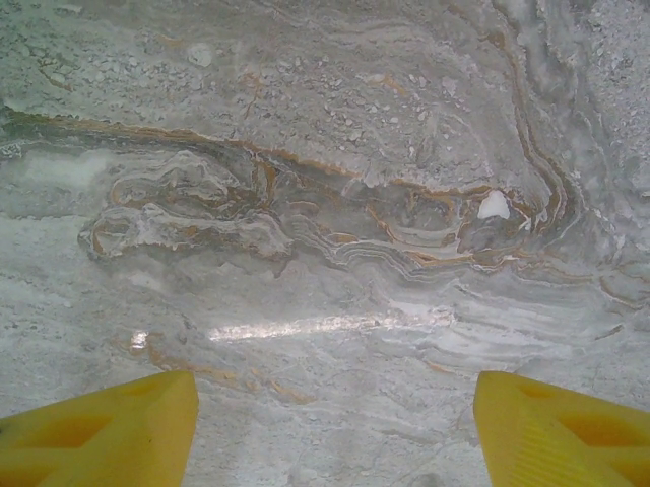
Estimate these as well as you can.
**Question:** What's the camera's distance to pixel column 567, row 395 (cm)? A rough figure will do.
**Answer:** The depth is 8 centimeters.

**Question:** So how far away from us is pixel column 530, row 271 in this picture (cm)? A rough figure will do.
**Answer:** Close to 26 centimeters.

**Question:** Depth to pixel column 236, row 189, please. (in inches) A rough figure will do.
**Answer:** The camera is 8 inches from pixel column 236, row 189.

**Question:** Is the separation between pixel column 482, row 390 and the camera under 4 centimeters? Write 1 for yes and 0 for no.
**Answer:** 0

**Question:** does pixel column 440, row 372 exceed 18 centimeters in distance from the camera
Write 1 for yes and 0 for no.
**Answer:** 1

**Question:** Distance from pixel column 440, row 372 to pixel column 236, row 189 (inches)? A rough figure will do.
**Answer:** It's about 7 inches.

